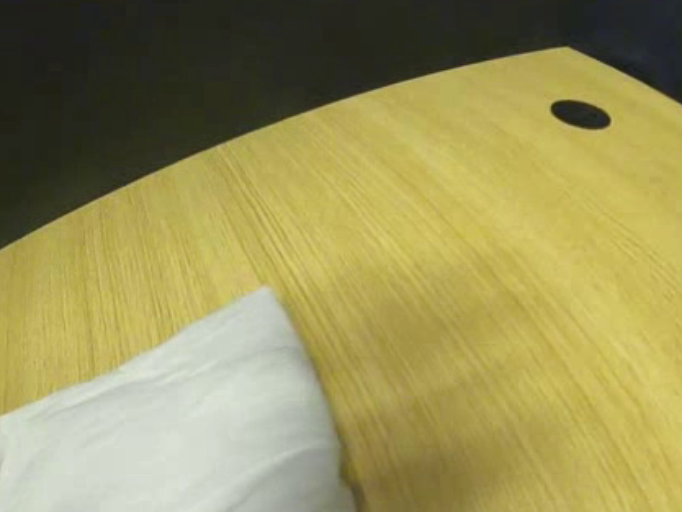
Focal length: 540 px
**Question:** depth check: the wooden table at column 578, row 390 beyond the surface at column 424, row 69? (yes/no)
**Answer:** No

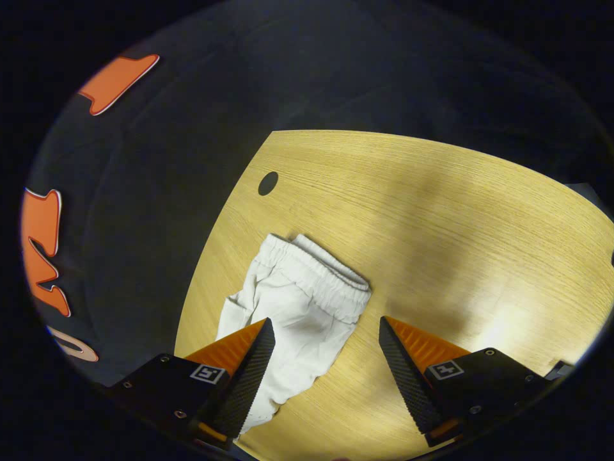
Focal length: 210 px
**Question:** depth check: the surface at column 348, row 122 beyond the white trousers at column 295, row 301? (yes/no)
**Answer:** Yes

